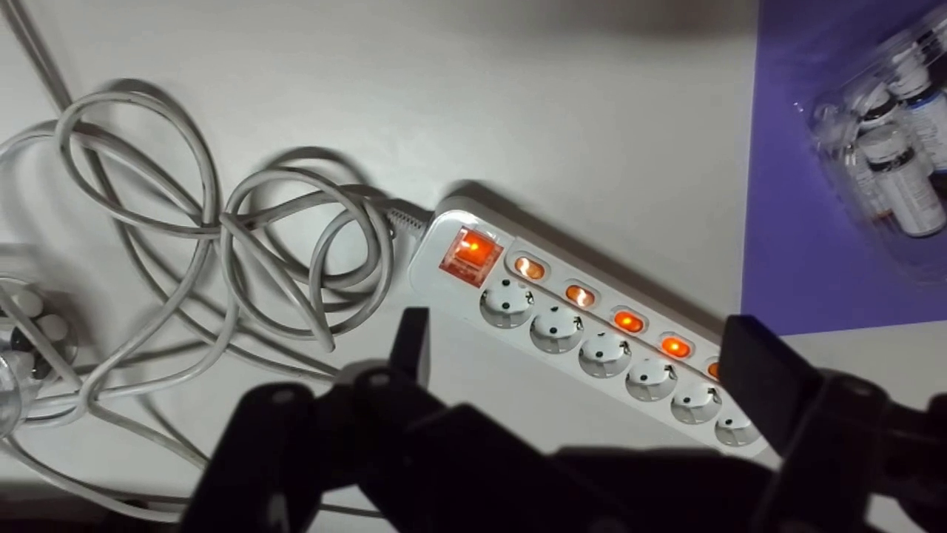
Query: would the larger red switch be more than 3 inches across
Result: no
